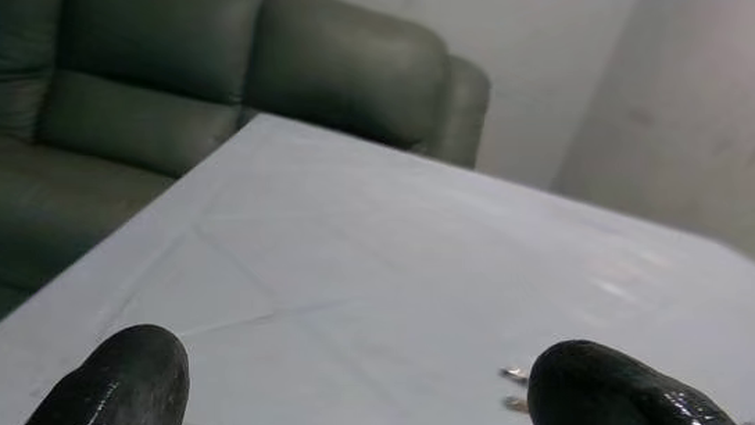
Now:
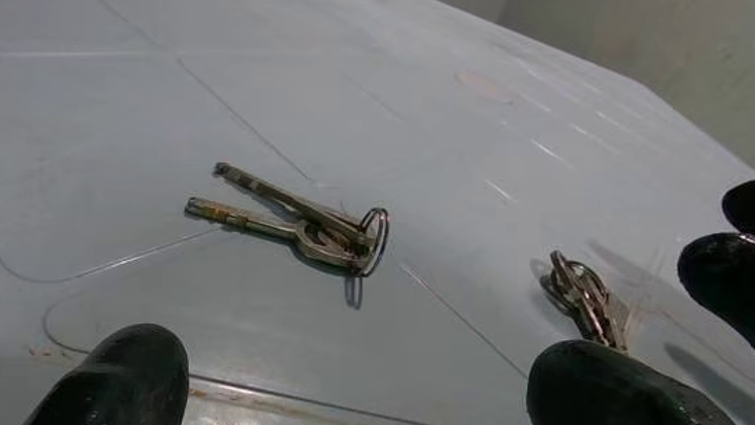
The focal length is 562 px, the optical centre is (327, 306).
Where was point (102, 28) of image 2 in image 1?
[367, 267]
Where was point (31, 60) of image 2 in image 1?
[355, 302]
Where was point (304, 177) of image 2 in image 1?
hidden
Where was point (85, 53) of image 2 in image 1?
[375, 290]
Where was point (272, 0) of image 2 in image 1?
[432, 216]
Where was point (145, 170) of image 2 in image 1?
[467, 379]
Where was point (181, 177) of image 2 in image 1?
[488, 382]
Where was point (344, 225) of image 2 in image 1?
hidden
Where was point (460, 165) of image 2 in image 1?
[633, 348]
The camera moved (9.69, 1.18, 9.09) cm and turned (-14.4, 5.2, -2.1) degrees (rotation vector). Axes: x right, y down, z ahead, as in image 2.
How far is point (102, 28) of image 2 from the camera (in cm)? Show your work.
Match in image 1: (367, 267)
Lens distortion: small
Corrected for the turn = (367, 267) rotated by (14.4, -5.2, 2.1) degrees = (321, 120)
Disparity in x = 321 - 102 = 219 px
Pixels from centre = 321 - 327 = -6 px
Depth = (focal length × move right - pixels from centre × move ahead) / disparity = (562 × 9.69 - (-6) × 9.09) / 219 = (5445.78 - (-54.54)) / 219 = 5500.32 / 219 = 25.1 cm
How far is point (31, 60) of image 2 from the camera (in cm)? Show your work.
Match in image 1: (355, 302)
Lens distortion: small
Corrected for the turn = (355, 302) rotated by (14.4, -5.2, 2.1) degrees = (307, 158)
Disparity in x = 307 - 31 = 276 px
Pixels from centre = 307 - 327 = -20 px
Depth = (focal length × move right - pixels from centre × move ahead) / disparity = (562 × 9.69 - (-20) × 9.09) / 276 = (5445.78 - (-181.8)) / 276 = 5627.58 / 276 = 20.4 cm
